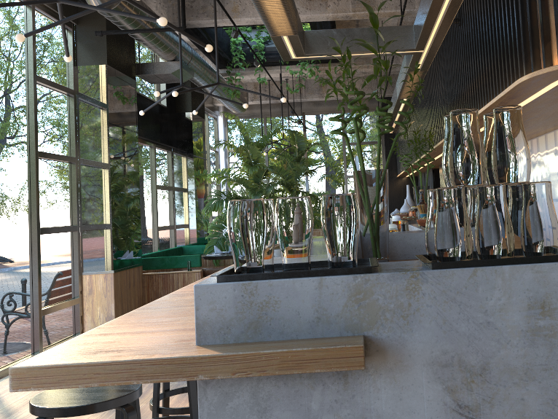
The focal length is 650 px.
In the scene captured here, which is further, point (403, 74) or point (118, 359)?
point (403, 74)

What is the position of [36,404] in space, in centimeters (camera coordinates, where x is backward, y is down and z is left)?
(-266, 73, 90)

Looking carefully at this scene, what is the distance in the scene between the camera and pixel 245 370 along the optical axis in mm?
1559

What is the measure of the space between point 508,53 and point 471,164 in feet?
8.52

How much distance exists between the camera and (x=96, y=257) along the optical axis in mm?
8182

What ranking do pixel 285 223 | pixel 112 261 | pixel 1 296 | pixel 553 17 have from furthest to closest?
pixel 112 261, pixel 1 296, pixel 553 17, pixel 285 223

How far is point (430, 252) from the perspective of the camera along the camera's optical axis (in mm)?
1800

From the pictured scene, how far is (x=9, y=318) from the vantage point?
6.73 m

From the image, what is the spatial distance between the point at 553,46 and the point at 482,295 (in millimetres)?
2247

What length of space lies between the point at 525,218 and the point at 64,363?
1.18 m

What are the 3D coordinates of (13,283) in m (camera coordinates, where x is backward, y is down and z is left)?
(-6.82, 0.70, 2.55)

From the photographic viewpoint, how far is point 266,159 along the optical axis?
16200 millimetres

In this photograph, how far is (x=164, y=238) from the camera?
461 inches

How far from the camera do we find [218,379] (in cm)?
169

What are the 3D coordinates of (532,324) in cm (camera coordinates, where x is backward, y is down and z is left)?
(-159, 29, -64)

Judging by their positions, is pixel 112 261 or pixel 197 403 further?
pixel 112 261

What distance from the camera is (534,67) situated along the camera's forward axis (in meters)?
3.40

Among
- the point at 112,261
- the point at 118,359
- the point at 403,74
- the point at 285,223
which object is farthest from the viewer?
the point at 112,261

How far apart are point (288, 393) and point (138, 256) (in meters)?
7.62

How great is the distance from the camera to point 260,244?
1724 mm

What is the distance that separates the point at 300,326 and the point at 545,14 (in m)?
2.53

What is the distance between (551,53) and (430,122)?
4.94 meters
